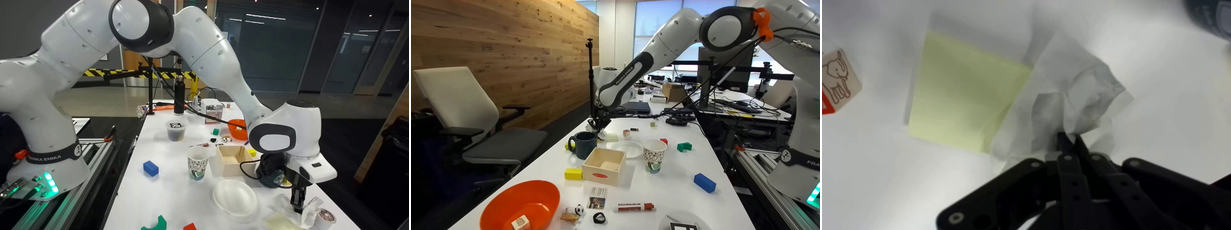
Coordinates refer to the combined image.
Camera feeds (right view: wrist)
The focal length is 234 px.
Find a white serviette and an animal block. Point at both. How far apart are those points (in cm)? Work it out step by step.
White serviette: pixel (1087, 92), depth ≈ 14.8 cm
Animal block: pixel (839, 76), depth ≈ 14.0 cm
Difference across the image ≈ 15.0 cm
Depth difference = 14.8 - 14.0 = 0.8 cm
Distance = sqrt(difference across the image^2 + depth difference^2) = sqrt(15.0^2 + 0.8^2) = 15.0 cm
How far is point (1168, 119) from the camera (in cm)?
20.0
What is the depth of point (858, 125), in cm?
17.5
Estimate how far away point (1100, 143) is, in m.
0.163
